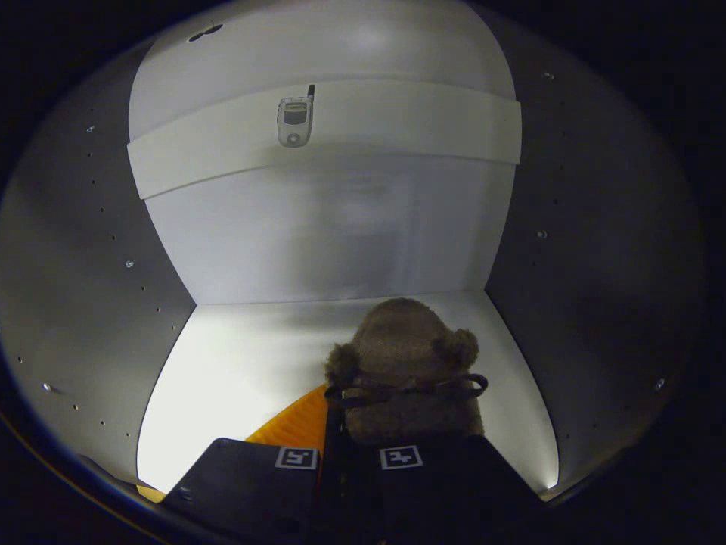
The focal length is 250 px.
1. Distance from camera to the back wall near <332, 235>: does it exceed 350 millimeters?
No.
2. Where along the depth axis is the shelf near <332, 129>, counting from the camera (millimeters)? Just the number.
152
3. Tell me how far into the scene the spot at <292, 256> sits, measured from the camera. (Unit: millimeters) Just the number.
221
4. The spot at <540, 341> or the spot at <276, 281>, which one's closer?
spot at <540, 341>
5. How far into the scene is the spot at <426, 149>, counting from the camera (millimeters)? Just the number.
164
